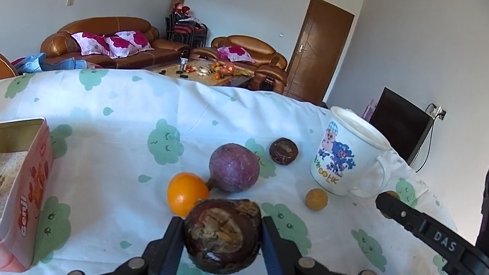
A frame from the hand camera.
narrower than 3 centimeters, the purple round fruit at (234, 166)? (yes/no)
no
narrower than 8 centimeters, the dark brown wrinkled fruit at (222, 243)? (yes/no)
yes
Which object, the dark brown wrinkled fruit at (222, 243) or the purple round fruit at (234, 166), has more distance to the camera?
The purple round fruit is further away.
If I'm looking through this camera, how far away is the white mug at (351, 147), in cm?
The white mug at (351, 147) sits about 22.5 centimeters away.
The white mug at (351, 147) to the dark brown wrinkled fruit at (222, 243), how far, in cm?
Approximately 21.0 centimeters.
